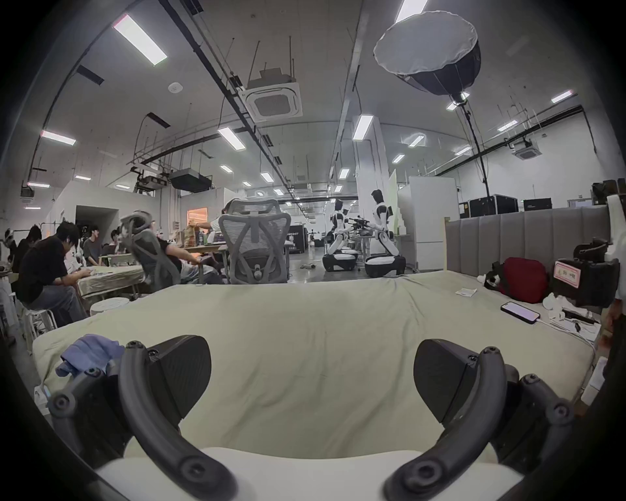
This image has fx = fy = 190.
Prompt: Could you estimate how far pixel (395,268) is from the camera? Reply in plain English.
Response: The distance between the lens and pixel (395,268) is 2.86 meters.

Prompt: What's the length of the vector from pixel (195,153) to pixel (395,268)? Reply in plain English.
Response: Measured point to point, pixel (195,153) and pixel (395,268) are 7.58 meters apart.

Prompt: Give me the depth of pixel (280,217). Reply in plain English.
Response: The range from the camera to pixel (280,217) is 1.20 meters.

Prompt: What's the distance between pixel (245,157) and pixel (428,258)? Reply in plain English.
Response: A straight line from pixel (245,157) to pixel (428,258) would be 6.87 meters long.

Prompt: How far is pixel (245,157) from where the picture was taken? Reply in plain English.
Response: Seen from the camera, pixel (245,157) lies at a depth of 6.27 meters.

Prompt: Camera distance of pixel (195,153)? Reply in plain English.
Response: The estimated depth of pixel (195,153) from the camera is 5.53 meters.

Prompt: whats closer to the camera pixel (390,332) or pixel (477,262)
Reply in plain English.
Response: Between pixel (390,332) and pixel (477,262), the one that comes first in depth is pixel (390,332).

